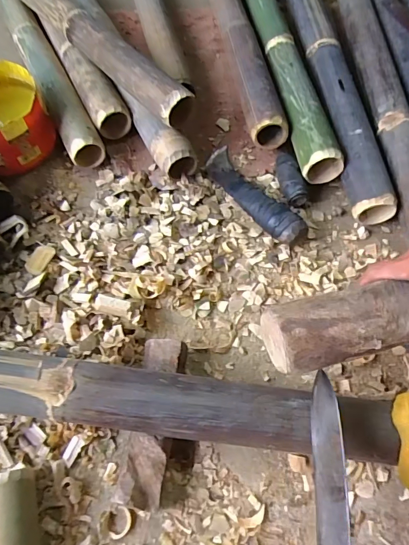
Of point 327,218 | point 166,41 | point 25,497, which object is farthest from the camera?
point 166,41

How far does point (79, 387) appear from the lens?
370 millimetres

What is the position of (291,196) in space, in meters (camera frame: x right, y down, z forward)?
(0.124, -0.108, 0.547)

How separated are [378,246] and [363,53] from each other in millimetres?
333

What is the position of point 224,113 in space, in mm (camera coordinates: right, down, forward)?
(34, -269, 643)

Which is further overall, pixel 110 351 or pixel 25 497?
pixel 110 351

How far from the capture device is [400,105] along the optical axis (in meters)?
0.56

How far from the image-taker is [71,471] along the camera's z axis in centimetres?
41.4

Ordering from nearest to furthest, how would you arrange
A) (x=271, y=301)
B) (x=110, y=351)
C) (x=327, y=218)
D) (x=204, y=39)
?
(x=110, y=351) < (x=271, y=301) < (x=327, y=218) < (x=204, y=39)

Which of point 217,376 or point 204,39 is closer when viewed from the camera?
point 217,376

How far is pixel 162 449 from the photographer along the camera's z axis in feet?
1.30

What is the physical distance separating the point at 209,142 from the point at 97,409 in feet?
1.41

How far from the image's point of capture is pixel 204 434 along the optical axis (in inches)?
14.73

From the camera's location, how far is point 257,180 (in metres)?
0.59

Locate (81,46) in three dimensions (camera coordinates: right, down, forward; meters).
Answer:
(-0.196, -0.362, 0.598)

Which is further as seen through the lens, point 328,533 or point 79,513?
point 79,513

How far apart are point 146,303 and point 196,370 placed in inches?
3.98

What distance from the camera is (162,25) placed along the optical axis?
2.187 ft

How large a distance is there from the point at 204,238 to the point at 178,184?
97 millimetres

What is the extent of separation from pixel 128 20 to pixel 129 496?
833mm

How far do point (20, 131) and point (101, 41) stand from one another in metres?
0.19

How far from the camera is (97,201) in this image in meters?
0.57

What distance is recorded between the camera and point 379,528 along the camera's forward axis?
401 mm
